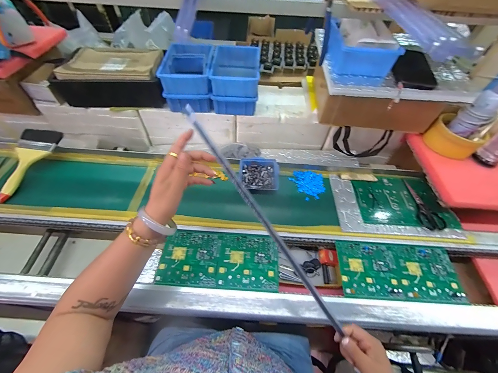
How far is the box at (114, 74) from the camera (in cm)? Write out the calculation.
Opposite edges: (48, 80), (159, 81)
True size ≈ 34.2 cm
Size in pixels = √((159 − 48)² + (81 − 80)²) = 111 px
Focal length ≈ 220 px
Distance from the camera = focal length × true size ÷ size in pixels = 220 × 34.2 ÷ 111 = 67.8 cm
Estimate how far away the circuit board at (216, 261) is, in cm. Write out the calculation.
Opposite edges: (160, 256), (278, 264)
True size ≈ 26.7 cm
Size in pixels = √((278 − 160)² + (264 − 256)²) = 118 px
Distance from the camera = focal length × true size ÷ size in pixels = 220 × 26.7 ÷ 118 = 49.8 cm
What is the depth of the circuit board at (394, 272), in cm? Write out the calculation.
Opposite edges: (339, 268), (457, 276)
True size ≈ 26.6 cm
Size in pixels = √((457 − 339)² + (276 − 268)²) = 118 px
Distance from the camera = focal length × true size ÷ size in pixels = 220 × 26.6 ÷ 118 = 49.6 cm
